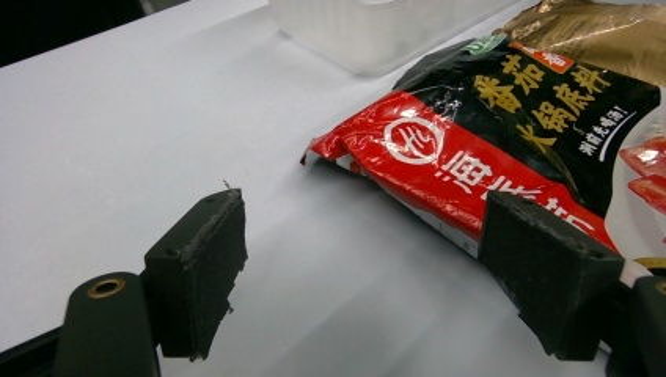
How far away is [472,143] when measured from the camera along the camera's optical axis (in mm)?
149

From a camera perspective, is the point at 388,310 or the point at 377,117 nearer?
the point at 388,310

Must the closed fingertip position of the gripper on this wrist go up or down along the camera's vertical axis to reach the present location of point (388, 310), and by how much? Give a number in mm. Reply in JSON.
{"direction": "down", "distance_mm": 41}

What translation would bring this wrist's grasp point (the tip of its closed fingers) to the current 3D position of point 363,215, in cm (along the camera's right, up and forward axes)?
(0.5, -0.6, 5.3)

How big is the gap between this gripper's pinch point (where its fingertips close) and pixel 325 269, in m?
0.05

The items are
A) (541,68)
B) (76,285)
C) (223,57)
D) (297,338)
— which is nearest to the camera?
(297,338)

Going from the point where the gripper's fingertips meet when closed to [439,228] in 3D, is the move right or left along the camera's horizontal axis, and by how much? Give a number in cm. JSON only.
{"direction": "right", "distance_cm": 3.6}

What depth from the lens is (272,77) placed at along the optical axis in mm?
253

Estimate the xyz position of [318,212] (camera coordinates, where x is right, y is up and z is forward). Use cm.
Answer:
(-0.7, -1.2, 17.0)

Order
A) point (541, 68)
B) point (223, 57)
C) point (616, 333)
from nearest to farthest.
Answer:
point (616, 333) → point (541, 68) → point (223, 57)

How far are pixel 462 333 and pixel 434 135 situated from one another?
0.08 metres

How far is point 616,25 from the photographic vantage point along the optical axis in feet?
0.63

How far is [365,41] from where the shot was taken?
0.734 feet

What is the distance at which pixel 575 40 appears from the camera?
0.637 ft

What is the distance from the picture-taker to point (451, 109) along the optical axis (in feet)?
0.52

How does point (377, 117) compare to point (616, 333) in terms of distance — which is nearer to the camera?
point (616, 333)

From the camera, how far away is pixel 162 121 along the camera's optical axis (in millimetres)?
228

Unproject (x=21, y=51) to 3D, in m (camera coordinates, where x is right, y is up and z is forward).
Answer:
(-1.137, 0.503, 1.238)

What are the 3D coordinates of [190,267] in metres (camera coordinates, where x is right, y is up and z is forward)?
(-0.026, -0.015, 0.063)

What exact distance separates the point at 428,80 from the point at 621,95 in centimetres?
9.7

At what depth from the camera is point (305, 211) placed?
0.560 feet

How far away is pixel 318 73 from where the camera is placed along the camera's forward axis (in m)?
0.25

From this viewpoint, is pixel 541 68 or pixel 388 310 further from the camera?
pixel 541 68

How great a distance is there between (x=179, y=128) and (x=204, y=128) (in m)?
0.02

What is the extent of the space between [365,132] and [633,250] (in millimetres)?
108

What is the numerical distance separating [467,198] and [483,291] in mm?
39

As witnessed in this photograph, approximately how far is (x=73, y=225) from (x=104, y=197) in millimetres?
20
